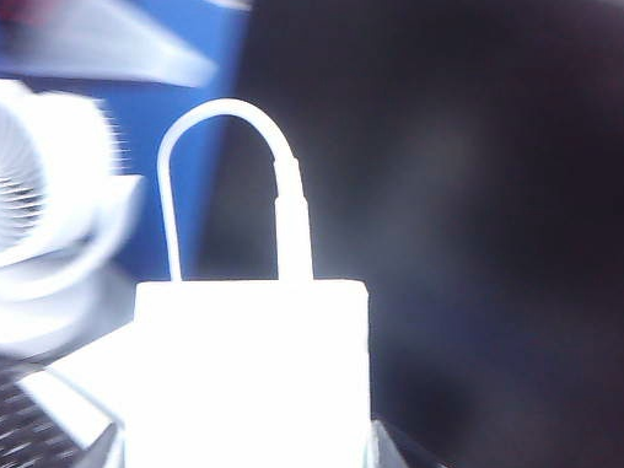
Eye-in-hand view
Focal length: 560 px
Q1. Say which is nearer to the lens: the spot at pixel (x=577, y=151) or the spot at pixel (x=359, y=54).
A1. The spot at pixel (x=577, y=151).

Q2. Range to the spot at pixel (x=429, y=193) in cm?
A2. 38.8 cm.

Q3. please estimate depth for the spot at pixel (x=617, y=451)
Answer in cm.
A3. 36.9 cm.

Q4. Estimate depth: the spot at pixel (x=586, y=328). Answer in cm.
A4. 35.6 cm.

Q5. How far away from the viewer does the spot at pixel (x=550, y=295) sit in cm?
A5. 36.2 cm.

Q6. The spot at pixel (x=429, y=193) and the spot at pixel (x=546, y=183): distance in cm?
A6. 7.6 cm.

